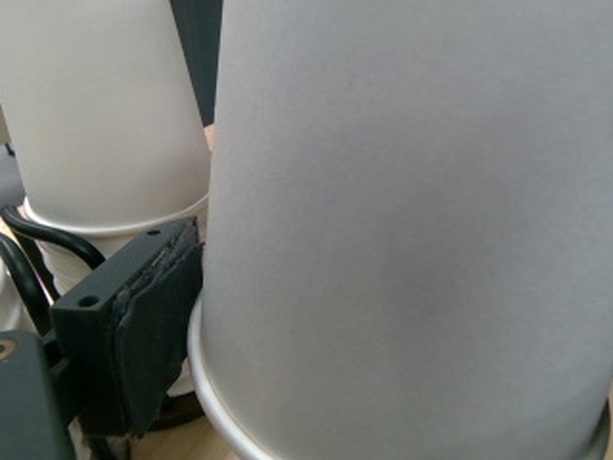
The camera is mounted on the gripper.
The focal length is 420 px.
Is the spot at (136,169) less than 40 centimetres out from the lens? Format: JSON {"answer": true}
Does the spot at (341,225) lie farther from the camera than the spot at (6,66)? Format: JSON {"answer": false}
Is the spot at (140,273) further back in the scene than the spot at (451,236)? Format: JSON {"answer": true}
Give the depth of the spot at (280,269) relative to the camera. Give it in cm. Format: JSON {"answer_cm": 6.0}
